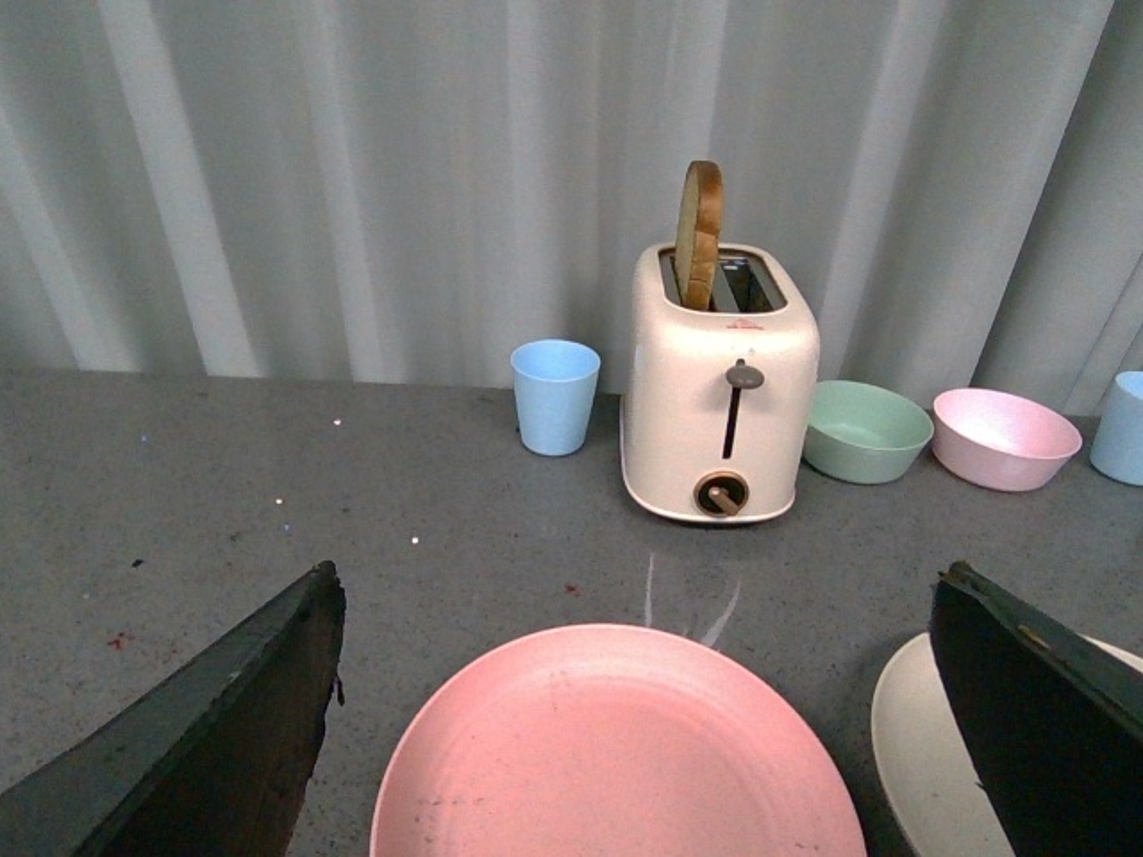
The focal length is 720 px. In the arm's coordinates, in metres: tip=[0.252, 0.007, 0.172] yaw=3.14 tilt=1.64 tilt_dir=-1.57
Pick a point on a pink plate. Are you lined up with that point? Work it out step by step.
Pink plate: pixel (617, 759)
Where the gripper would land, going straight down: below the picture
Gap right in the picture ≈ 0.024 m
Gap up in the picture ≈ 0.189 m
Picture right, in the arm's axes = (cos(yaw), sin(yaw)) = (cos(3.14), sin(3.14)) = (-1.000, 0.002)
Picture up, in the arm's axes = (-sin(yaw), cos(yaw)) = (-0.002, -1.000)
Move = gap right × picture right + gap up × picture up = 0.024 × (-1.000, 0.002) + 0.189 × (-0.002, -1.000) = (-0.024, -0.189) m
New position = tip + move = (0.252, 0.007) + (-0.024, -0.189) = (0.228, -0.182) m
Length of the move = √((-0.024)² + (-0.189)²) = 0.191 m
Lined up (within 0.02 m)? 0.191 ≥ 0.02, so no
